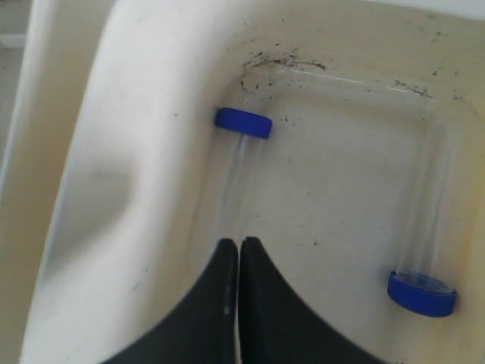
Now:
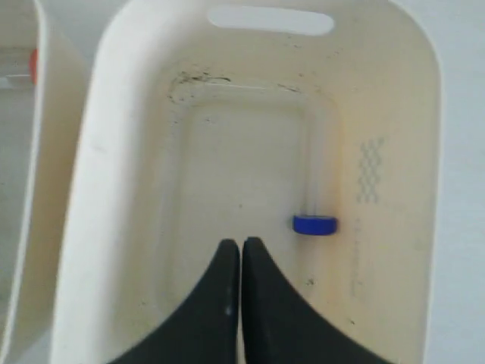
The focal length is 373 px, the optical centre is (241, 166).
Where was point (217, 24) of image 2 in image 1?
out of view
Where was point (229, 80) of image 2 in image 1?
[325, 69]
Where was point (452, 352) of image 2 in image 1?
out of view
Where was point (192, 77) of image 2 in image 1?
[273, 60]
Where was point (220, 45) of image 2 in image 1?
[320, 19]
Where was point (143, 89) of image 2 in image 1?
[198, 77]
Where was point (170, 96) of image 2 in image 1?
[242, 83]
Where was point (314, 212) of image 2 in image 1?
[422, 272]
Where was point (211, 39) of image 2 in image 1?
[307, 9]
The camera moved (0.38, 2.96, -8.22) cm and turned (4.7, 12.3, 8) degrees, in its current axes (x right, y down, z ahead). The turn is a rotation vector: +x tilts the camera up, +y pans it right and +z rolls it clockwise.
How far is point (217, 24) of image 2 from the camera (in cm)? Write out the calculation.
Match in image 1: out of view, so can't triangulate
Estimated depth ≈ 23.3 cm
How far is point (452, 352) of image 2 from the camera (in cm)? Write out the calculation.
Match in image 1: out of view, so can't triangulate
Estimated depth ≈ 32.5 cm
